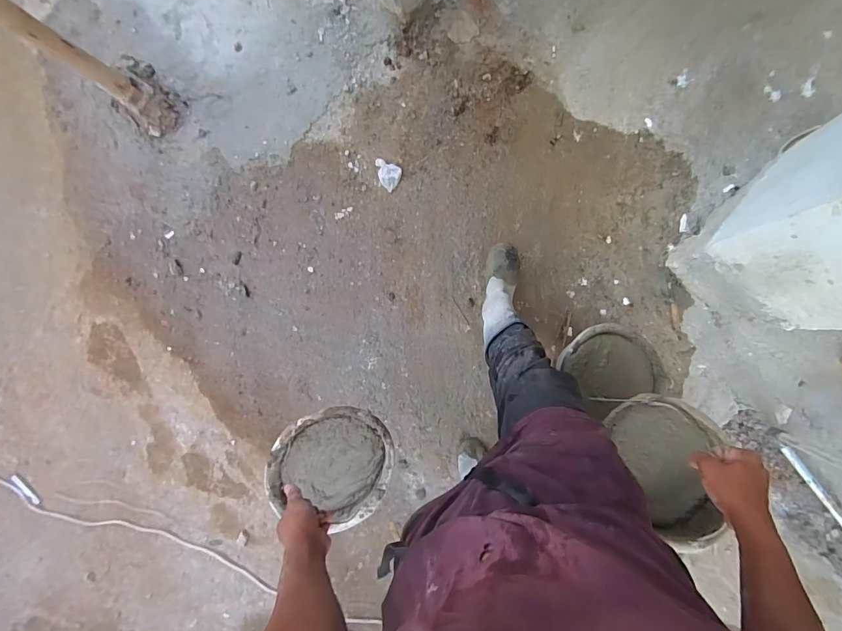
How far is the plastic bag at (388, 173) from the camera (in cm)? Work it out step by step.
Edge pixels: (388, 162), (388, 193)
Real size ≈ 10.1 cm
Apparent size = 193 − 162 = 31 px
Focal length ≈ 410 px
Depth = focal length × real size ÷ apparent size = 410 × 10.1 ÷ 31 = 133.6 cm
